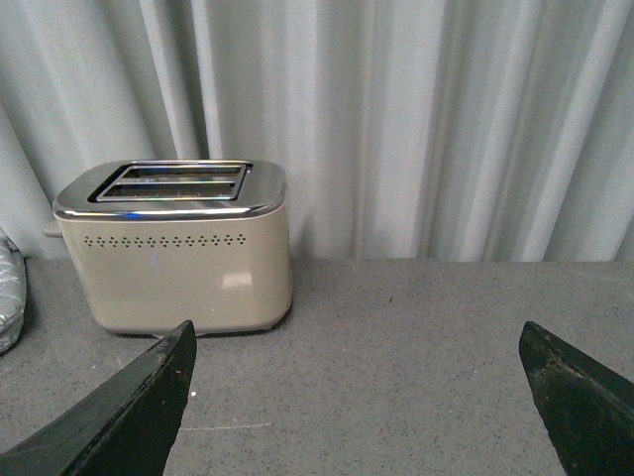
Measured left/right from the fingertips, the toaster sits 0.159 meters left.
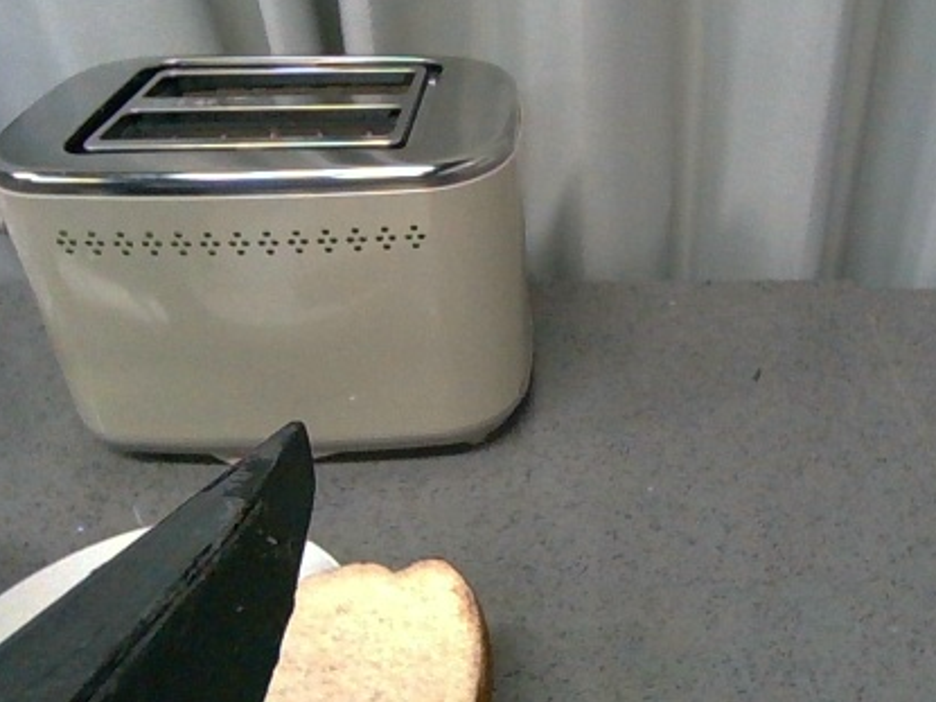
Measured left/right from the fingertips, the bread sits 0.082 meters left.
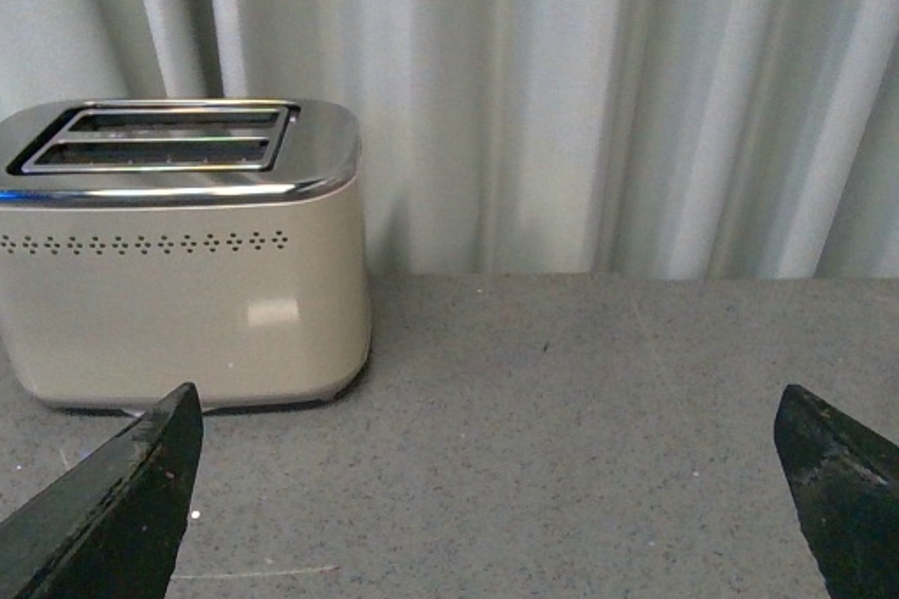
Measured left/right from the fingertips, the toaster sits 0.160 meters left.
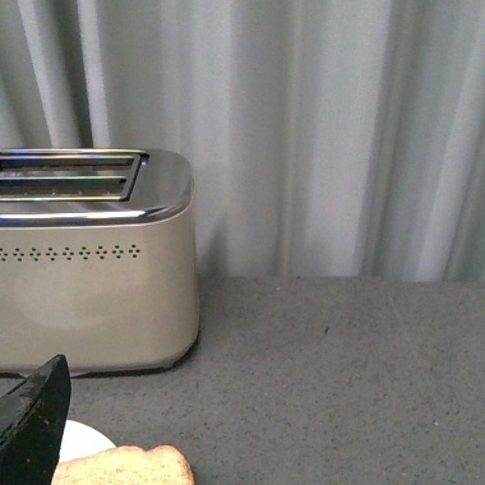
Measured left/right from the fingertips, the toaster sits 0.153 meters left.
